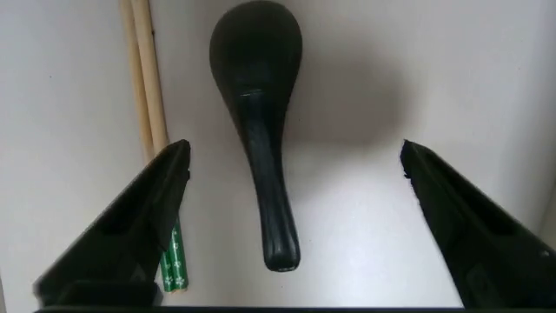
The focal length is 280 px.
0.3 metres — is the spot at [451, 59] closer than that to the camera?
[A] No [B] Yes
B
0.1 metres — is the spot at [404, 296] closer than that to the camera?
[A] Yes [B] No
B
0.08 metres — is the spot at [443, 72] closer than that to the camera?
[A] Yes [B] No
B
0.3 metres — is the spot at [298, 284] closer than that to the camera?
[A] No [B] Yes
B
0.4 metres — is the spot at [82, 110] closer than that to the camera?
[A] Yes [B] No
A
0.4 metres — is the spot at [135, 93] closer than that to the camera?
[A] No [B] Yes
B
The spot at [201, 46] — depth?
[A] 0.165 metres [B] 0.100 metres [C] 0.271 metres [D] 0.446 metres
A
